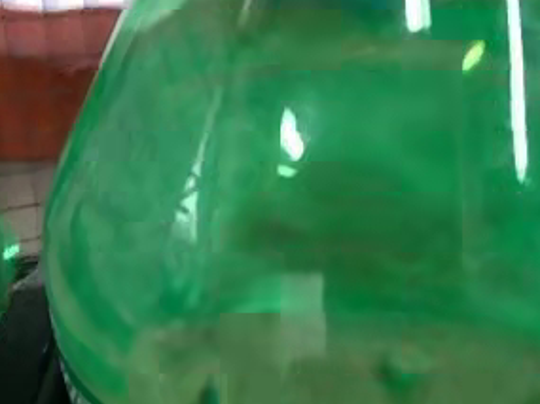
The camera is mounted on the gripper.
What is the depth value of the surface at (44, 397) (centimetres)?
6.7 centimetres
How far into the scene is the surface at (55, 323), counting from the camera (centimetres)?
6.4 centimetres
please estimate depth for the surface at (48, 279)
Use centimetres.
6.4 centimetres
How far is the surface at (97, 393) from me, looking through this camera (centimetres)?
5.9 centimetres
